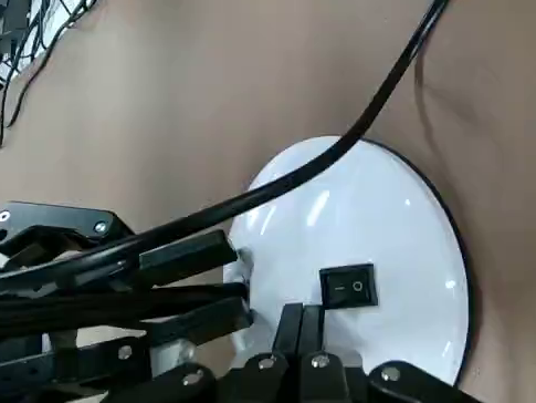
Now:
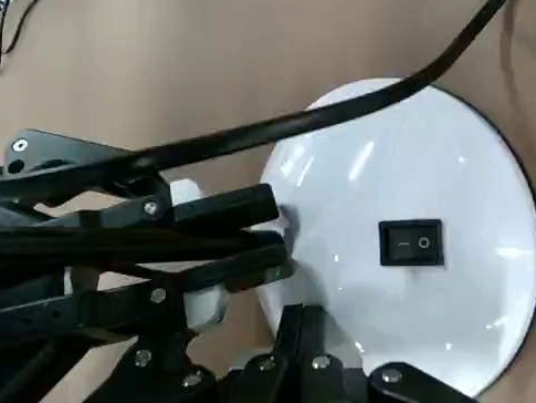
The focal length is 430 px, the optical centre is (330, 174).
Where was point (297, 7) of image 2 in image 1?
[253, 73]
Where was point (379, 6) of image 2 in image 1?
[318, 69]
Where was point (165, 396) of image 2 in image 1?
on the gripper
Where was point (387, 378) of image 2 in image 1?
on the gripper
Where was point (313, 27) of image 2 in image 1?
[266, 90]
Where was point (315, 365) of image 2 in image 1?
on the gripper
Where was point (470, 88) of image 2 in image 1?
[395, 137]
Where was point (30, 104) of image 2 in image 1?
[29, 174]
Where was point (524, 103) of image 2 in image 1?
[439, 148]
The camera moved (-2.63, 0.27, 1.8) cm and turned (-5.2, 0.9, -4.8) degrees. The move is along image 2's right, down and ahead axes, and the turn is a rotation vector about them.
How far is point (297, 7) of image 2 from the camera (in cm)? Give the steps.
Same point in image 1: (253, 73)
Lens distortion: small
Without the rotation = (253, 73) rotated by (5.2, -0.9, 4.8) degrees = (255, 24)
Shift in x = 255 - 297 = -42 px
Pixels from centre = 255 - 330 = -75 px
Depth = (focal length * move right - pixels from centre * move ahead) / shift = (430 * (-2.63) - (-75) * 1.8) / (-42) = (-1130.9 - (-135)) / (-42) = -995.9 / (-42) = 23.7 cm
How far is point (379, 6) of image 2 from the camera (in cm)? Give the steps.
Same point in image 1: (318, 69)
Lens distortion: small
Without the rotation = (318, 69) rotated by (5.2, -0.9, 4.8) degrees = (322, 26)
Shift in x = 322 - 379 = -57 px
Pixels from centre = 322 - 330 = -8 px
Depth = (focal length * move right - pixels from centre * move ahead) / shift = (430 * (-2.63) - (-8) * 1.8) / (-57) = (-1130.9 - (-14.4)) / (-57) = -1116.5 / (-57) = 19.6 cm
